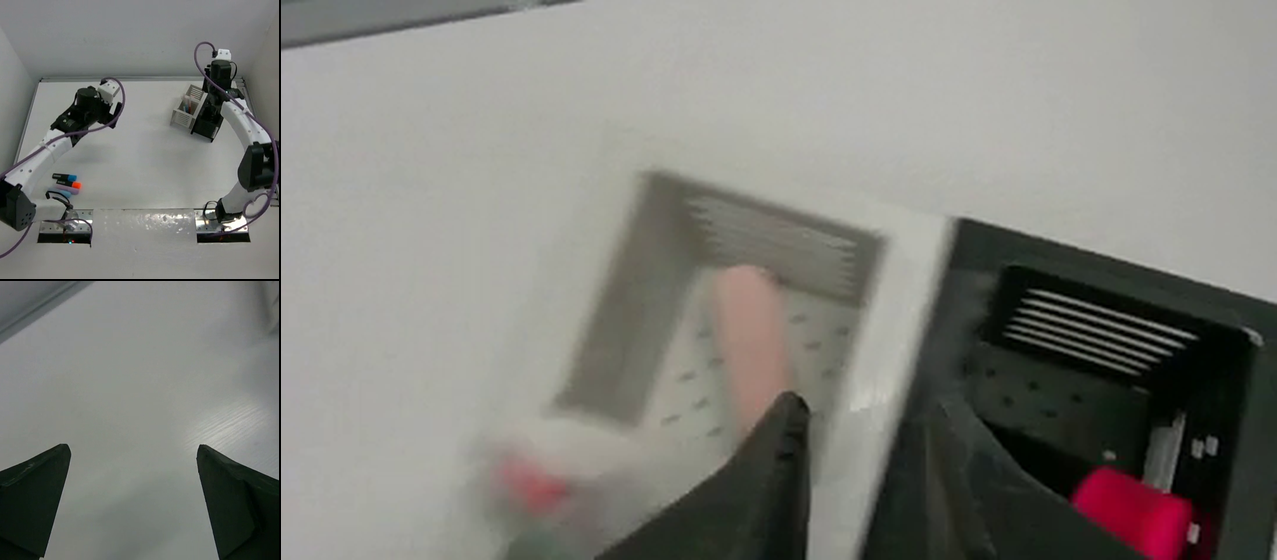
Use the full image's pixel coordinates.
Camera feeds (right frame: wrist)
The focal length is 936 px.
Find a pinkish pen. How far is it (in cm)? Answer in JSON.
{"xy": [742, 342], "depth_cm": 32.3}
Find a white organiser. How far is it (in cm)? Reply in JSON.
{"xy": [694, 290], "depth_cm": 36.4}
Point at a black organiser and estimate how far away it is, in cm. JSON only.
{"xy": [1119, 338], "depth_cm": 30.3}
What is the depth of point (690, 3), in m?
0.429
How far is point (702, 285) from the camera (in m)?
0.365
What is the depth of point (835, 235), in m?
0.280
